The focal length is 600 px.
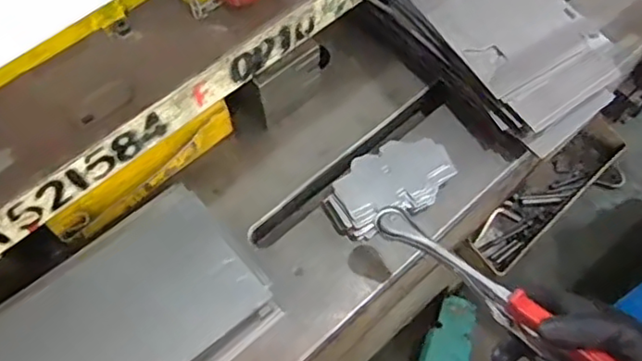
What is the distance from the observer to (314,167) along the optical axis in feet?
2.074

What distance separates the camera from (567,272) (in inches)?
65.85

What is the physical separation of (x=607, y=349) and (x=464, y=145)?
28.6 centimetres

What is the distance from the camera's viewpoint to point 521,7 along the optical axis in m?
0.634

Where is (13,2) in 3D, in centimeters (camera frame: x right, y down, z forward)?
(-22.0, -12.9, 45.4)

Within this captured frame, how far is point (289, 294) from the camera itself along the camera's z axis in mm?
570

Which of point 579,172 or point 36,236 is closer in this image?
point 36,236

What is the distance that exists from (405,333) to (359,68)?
84.1 centimetres

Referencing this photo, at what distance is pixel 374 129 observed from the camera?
0.653 meters

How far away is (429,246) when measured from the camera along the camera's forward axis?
483 millimetres

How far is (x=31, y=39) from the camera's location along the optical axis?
445 millimetres

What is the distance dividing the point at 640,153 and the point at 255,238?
5.808 ft

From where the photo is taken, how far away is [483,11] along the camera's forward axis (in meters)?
0.630

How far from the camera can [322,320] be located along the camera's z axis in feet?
1.833

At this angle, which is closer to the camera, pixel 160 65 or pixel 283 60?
pixel 160 65

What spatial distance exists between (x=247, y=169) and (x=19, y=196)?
0.698 feet

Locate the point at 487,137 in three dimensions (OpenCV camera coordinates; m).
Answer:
(0.179, -0.046, 0.632)

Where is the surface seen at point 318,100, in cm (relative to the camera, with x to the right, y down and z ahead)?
(-0.2, -9.0, 67.8)

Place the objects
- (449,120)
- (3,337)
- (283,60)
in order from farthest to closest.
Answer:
(449,120)
(283,60)
(3,337)

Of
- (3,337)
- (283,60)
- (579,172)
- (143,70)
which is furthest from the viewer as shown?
(579,172)

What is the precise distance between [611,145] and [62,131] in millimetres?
789

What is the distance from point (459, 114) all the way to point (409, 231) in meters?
0.209
